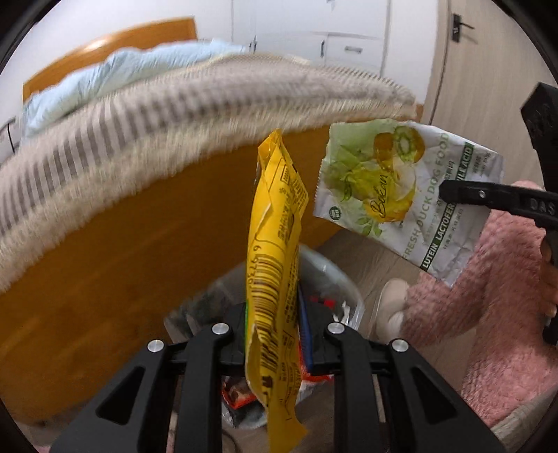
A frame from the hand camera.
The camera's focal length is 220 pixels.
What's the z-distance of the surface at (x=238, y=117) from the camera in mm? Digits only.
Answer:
186
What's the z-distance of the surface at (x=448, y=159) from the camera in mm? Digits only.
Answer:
126
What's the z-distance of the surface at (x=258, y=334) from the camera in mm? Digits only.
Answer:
63
